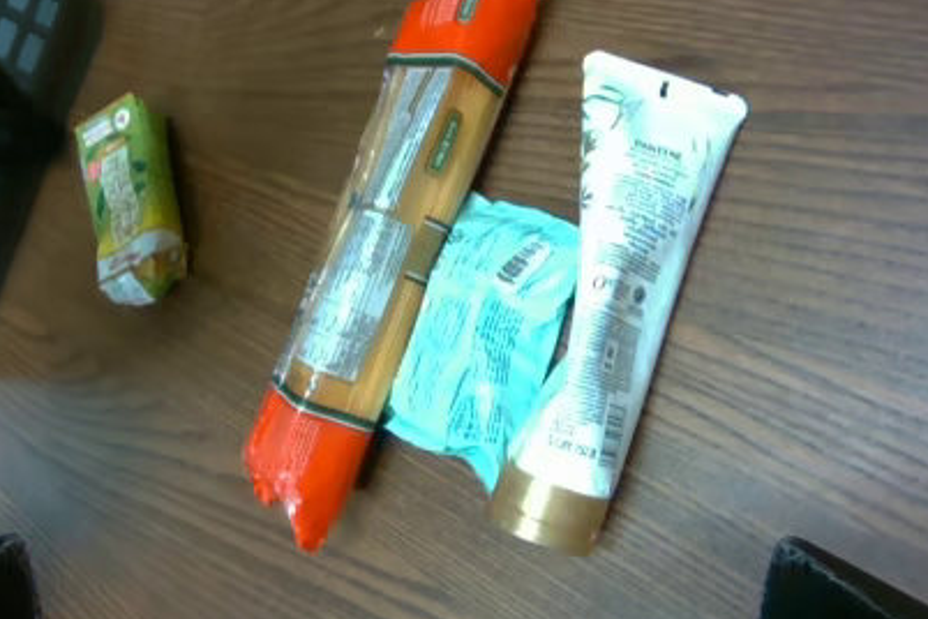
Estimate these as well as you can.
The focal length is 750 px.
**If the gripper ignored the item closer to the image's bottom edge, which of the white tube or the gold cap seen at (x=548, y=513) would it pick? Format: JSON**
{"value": "the white tube"}

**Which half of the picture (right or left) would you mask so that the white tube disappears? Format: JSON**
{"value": "right"}

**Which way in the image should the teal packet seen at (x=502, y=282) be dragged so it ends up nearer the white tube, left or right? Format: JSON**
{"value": "right"}

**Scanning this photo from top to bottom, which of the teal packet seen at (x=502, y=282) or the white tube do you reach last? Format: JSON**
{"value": "the teal packet"}

